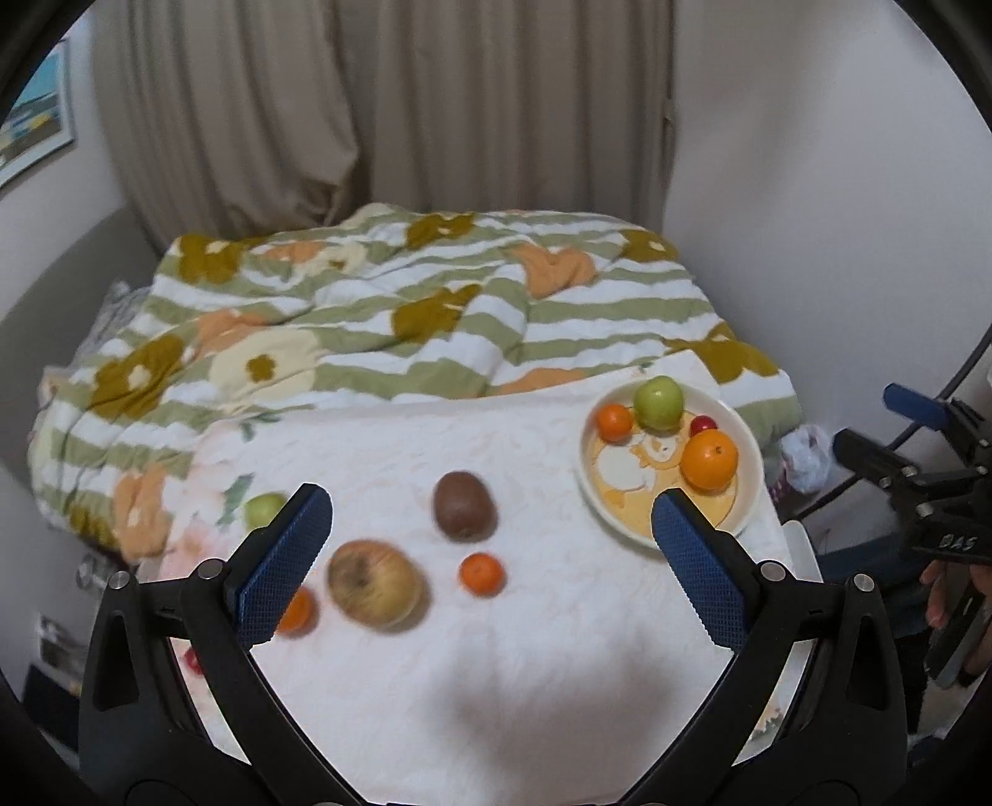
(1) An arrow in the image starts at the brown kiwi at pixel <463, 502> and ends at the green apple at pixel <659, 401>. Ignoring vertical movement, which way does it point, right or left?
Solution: Right
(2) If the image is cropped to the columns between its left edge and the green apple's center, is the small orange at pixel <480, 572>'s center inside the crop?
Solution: Yes
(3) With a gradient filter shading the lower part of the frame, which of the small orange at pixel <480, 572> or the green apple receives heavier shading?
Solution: The small orange
